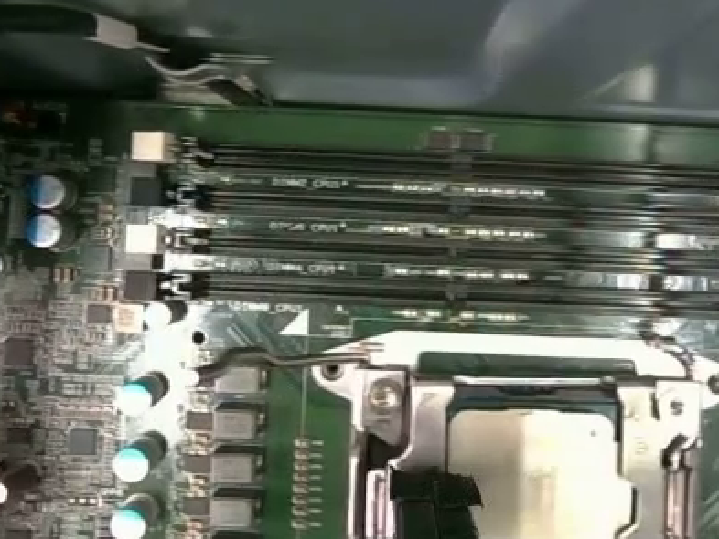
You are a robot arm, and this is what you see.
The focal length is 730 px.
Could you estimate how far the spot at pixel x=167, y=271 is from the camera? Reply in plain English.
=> About 16.5cm from the camera.
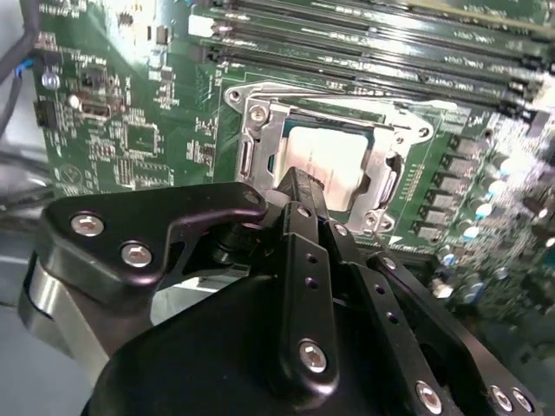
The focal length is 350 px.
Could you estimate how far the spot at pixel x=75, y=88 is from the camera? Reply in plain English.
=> About 16.6cm from the camera.
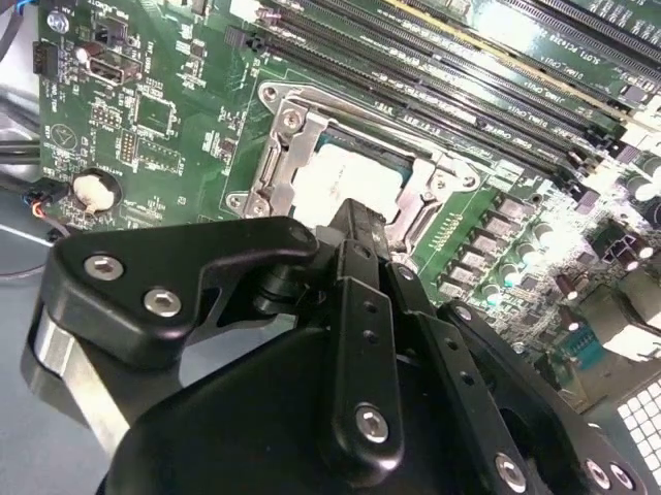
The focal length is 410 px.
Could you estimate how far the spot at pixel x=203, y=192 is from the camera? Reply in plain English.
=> About 20.2cm from the camera.
